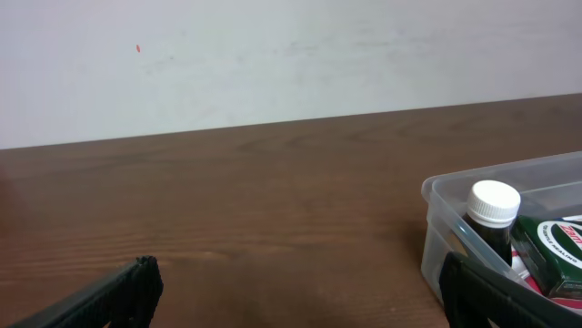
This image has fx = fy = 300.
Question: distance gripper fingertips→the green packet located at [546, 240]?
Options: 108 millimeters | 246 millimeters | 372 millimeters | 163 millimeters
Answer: 246 millimeters

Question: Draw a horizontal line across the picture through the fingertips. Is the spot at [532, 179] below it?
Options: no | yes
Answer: no

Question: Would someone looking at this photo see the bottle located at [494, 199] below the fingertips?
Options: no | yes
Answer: no

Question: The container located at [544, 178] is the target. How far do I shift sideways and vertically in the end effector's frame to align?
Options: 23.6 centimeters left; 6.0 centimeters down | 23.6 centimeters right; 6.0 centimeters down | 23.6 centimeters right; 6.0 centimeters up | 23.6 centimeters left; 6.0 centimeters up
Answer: 23.6 centimeters right; 6.0 centimeters down

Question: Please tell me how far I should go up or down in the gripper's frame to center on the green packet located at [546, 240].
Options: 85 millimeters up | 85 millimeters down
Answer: 85 millimeters down

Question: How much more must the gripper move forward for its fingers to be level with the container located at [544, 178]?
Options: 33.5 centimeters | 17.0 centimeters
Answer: 17.0 centimeters

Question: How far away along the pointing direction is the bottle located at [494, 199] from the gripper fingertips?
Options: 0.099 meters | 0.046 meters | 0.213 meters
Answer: 0.099 meters

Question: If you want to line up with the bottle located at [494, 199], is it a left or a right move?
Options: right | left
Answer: right

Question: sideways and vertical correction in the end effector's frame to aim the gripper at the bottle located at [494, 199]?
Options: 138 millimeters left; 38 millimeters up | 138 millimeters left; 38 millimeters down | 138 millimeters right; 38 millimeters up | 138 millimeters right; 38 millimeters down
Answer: 138 millimeters right; 38 millimeters down

